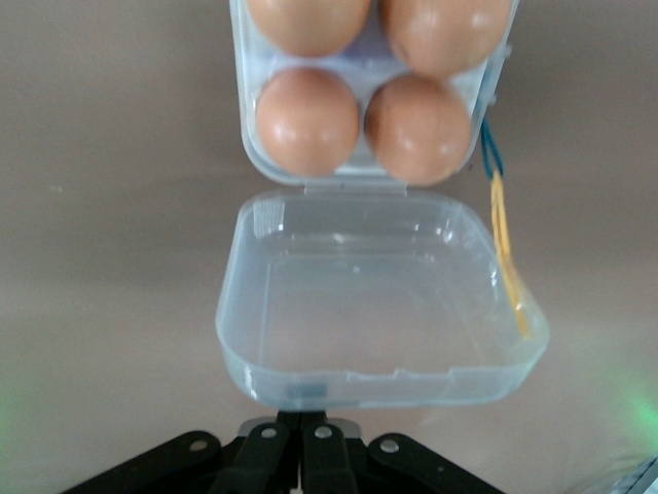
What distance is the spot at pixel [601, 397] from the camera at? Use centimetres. 42.6 cm.
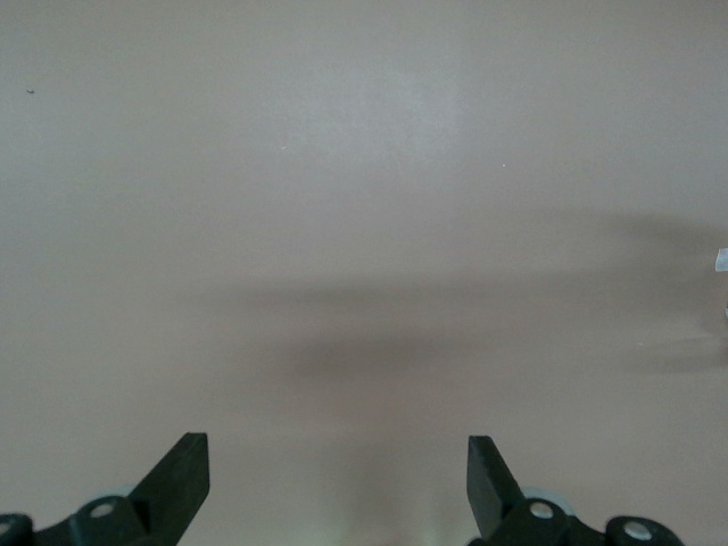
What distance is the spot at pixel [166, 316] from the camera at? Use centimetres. 59.8 cm.
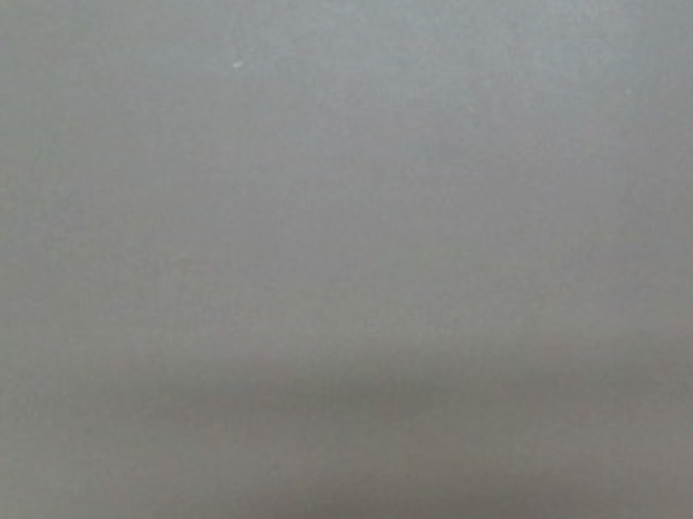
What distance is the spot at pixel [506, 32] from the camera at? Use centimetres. 55.8 cm.
